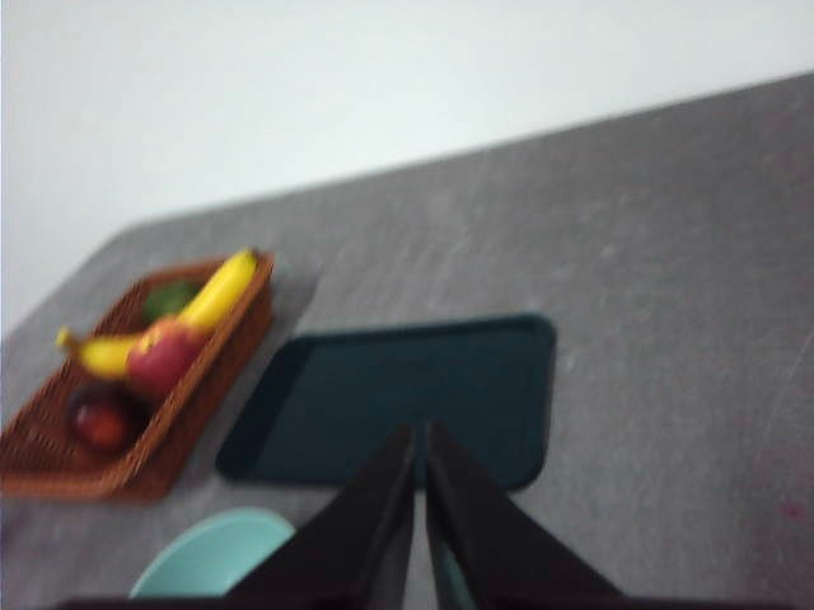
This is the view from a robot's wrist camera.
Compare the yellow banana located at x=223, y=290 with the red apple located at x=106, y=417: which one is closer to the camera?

the red apple

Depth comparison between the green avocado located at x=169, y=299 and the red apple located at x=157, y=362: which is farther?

the green avocado

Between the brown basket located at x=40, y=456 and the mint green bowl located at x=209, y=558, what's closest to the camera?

the mint green bowl

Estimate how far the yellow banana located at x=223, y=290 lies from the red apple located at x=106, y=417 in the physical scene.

15.3 centimetres

